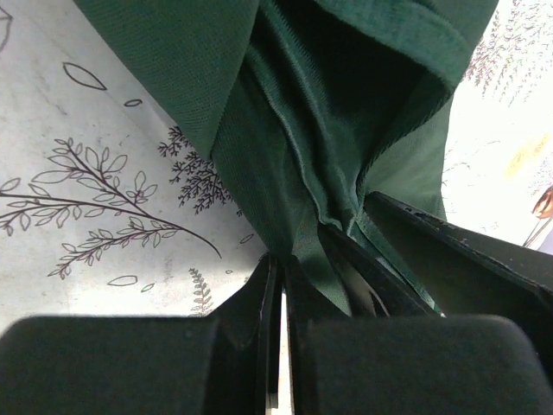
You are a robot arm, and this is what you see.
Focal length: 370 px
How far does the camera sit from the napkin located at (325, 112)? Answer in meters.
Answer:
0.119 m
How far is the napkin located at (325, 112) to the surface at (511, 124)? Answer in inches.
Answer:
7.4 in
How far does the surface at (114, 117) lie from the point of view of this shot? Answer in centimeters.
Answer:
8.5 cm
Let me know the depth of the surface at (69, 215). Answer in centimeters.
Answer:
9.1 cm
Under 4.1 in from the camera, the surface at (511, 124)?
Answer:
no
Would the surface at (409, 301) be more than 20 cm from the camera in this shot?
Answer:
no
